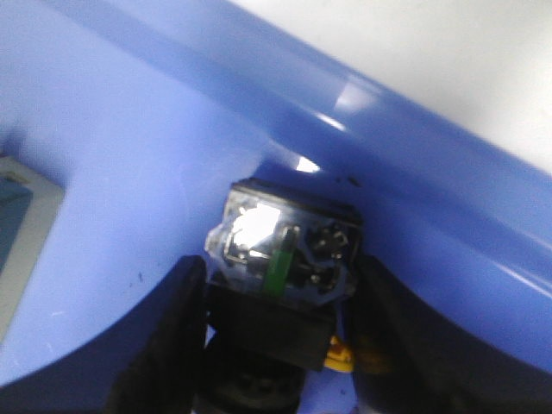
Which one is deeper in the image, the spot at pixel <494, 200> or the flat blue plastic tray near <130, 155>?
flat blue plastic tray near <130, 155>
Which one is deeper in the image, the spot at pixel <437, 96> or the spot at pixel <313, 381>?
spot at pixel <437, 96>
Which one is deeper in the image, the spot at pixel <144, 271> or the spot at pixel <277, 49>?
spot at pixel <144, 271>
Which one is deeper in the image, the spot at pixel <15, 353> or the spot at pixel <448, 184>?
spot at pixel <15, 353>
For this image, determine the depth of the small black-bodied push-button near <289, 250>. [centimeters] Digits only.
9.7
